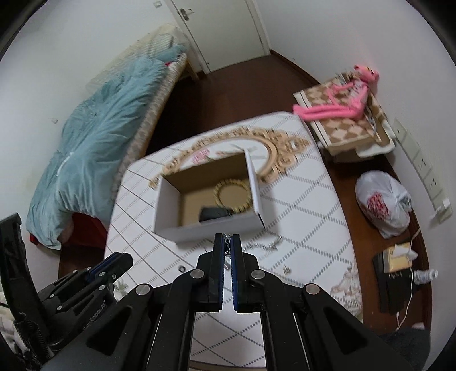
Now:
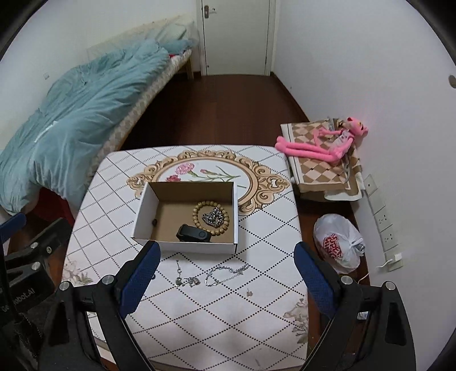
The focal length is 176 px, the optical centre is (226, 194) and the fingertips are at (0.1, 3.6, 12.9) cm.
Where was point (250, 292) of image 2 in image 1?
[288, 268]
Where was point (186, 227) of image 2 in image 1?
[206, 210]
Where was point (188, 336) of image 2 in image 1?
[225, 329]
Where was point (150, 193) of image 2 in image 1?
[167, 186]
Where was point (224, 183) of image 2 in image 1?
[236, 155]
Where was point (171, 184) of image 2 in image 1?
[185, 172]
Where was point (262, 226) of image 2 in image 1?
[290, 193]
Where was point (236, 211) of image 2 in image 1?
[252, 179]
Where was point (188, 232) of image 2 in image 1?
[209, 214]
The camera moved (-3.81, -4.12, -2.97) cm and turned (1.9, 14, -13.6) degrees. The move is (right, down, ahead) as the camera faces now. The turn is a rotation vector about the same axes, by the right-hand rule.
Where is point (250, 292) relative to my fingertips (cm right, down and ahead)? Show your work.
Match in image 1: (288, 268)
Lens distortion: significant, but it mostly cancels in the depth
With the camera's turn undone = (288, 268) rotated by (-1.9, -14, 13.6) degrees = (225, 279)
Shift in x = 225 − 250 = -25 px
Pixels from centre = 225 − 226 = -1 px
Depth = (focal length × move right − pixels from centre × move ahead) / shift = (176 × (-3.81) − (-1) × (-2.97)) / (-25) = (-670.56 − 2.97) / (-25) = -673.53 / (-25) = 26.9 cm
Right of the camera ≈ 4.2 cm
Down from the camera ≈ 16.9 cm
Offset = (right, down, depth) − fingertips = (4.2, 16.9, 26.9) − (0.1, 3.6, 12.9) = (4.1, 13.3, 14.0) cm
Would closing now pinch that exact spot? no
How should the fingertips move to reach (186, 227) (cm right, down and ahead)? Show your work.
Match in image 1: (206, 210)
Lens distortion: small
With the camera's turn undone = (206, 210) rotated by (-1.9, -14, 13.6) degrees = (156, 206)
Shift in x = 156 − 186 = -30 px
Pixels from centre = 156 − 226 = -70 px
Depth = (focal length × move right − pixels from centre × move ahead) / shift = (176 × (-3.81) − (-70) × (-2.97)) / (-30) = (-670.56 − 207.9) / (-30) = -878.46 / (-30) = 29.3 cm
Right of the camera ≈ -6.9 cm
Down from the camera ≈ 5.8 cm
Offset = (right, down, depth) − fingertips = (-6.9, 5.8, 29.3) − (0.1, 3.6, 12.9) = (-7.0, 2.2, 16.4) cm
Would closing now pinch that exact spot? no
